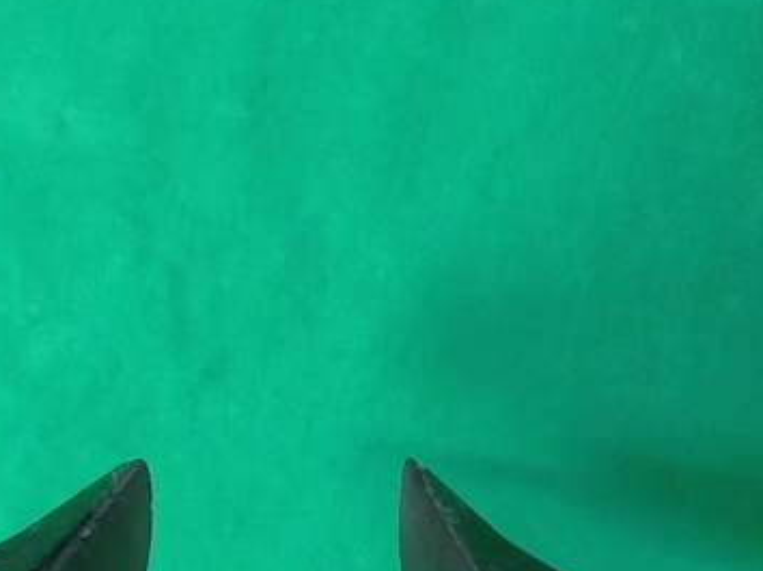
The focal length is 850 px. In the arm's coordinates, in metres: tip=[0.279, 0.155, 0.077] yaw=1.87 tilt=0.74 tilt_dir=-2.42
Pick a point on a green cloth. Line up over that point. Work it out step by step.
Green cloth: at (555, 186)
Spot straight below the gripper: (375, 406)
Offset right in the picture ≈ 0.040 m
Offset up in the picture ≈ 0.052 m
Picture right, in the arm's axes = (cos(yaw), sin(yaw)) = (cos(1.87), sin(1.87)) = (-0.295, 0.956)
Picture up, in the arm's axes = (-sin(yaw), cos(yaw)) = (-0.956, -0.295)
Move = offset right · picture right + offset up · picture up = 0.040 · (-0.295, 0.956) + 0.052 · (-0.956, -0.295) = (-0.062, 0.023) m
New position = tip + move = (0.279, 0.155) + (-0.062, 0.023) = (0.217, 0.178) m
Length of the move = √((-0.062)² + 0.023²) = 0.066 m
Already lined up (within 0.02 m)? 0.066 ≥ 0.02, so no
